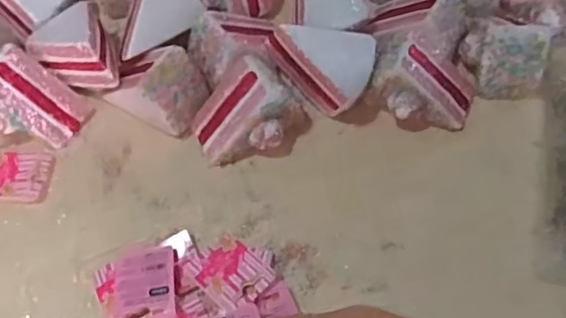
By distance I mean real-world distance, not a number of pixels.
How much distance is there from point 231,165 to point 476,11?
28.2 cm

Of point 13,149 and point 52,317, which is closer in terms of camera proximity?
point 52,317

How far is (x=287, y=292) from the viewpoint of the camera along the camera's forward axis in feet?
1.577

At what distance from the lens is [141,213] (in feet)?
1.727

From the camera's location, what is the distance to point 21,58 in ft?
1.771

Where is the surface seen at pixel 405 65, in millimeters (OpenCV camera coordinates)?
(101, -78, 504)

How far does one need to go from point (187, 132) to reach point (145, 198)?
2.72 inches

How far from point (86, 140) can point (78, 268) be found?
0.120m

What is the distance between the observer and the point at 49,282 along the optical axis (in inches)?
19.61

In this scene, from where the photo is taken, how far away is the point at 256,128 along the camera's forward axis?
511 mm

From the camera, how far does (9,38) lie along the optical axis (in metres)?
0.588

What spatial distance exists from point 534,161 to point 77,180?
394 millimetres

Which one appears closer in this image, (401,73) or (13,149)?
(401,73)

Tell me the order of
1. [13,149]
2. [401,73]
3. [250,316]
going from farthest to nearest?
[13,149], [401,73], [250,316]

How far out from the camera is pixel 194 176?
541 millimetres

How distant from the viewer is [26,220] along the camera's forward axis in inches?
20.58

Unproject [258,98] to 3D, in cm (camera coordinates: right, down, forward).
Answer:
(-2.0, -5.0, 50.4)

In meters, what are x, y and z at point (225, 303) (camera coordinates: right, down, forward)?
(-0.042, 0.107, 0.462)

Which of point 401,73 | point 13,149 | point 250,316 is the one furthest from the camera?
point 13,149

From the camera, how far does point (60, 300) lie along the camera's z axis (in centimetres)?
49.3

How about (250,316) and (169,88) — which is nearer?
(250,316)

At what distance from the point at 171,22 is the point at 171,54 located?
0.157 feet

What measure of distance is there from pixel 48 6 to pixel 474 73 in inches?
15.71
